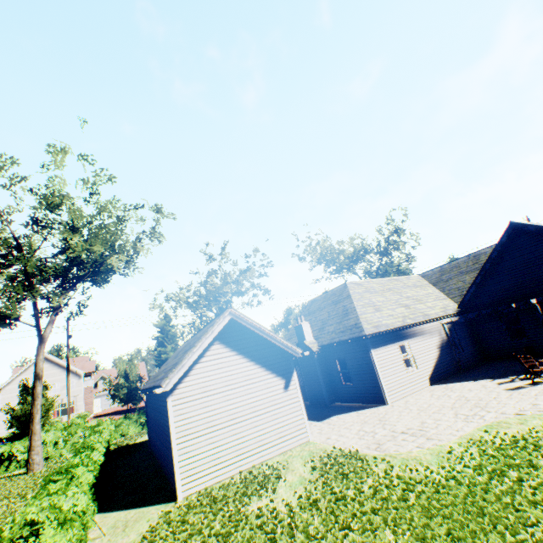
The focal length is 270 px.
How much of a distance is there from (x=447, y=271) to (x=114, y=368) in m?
65.7

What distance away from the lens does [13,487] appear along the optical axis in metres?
13.6

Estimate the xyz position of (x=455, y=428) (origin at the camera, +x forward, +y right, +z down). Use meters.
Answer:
(8.77, 5.94, 5.06)

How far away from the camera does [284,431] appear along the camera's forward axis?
34.9 ft

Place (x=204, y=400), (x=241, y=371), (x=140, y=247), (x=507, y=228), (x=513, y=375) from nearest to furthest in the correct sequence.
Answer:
1. (x=204, y=400)
2. (x=241, y=371)
3. (x=513, y=375)
4. (x=507, y=228)
5. (x=140, y=247)

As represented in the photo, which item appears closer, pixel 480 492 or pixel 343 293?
pixel 480 492

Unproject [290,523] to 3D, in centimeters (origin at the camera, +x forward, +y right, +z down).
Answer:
(591, 42, 549)

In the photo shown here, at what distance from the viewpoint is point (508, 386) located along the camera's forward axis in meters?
11.7

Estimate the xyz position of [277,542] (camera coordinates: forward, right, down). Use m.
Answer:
(5.41, 0.13, 5.40)

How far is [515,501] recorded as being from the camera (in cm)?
487

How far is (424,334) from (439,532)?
13.6 metres

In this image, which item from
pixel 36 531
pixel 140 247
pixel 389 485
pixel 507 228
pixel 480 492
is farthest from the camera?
pixel 140 247

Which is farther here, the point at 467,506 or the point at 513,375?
the point at 513,375

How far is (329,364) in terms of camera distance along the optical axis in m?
17.0

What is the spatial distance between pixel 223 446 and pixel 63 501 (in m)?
5.15

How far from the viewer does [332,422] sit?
12766 mm

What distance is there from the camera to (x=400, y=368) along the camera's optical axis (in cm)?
1463

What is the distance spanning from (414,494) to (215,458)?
20.4ft

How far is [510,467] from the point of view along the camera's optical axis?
19.7ft

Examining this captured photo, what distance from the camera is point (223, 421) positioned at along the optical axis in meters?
9.80

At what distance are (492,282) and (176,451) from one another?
20379 mm

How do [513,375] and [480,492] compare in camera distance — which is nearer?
[480,492]

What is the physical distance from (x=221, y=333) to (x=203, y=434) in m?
3.54
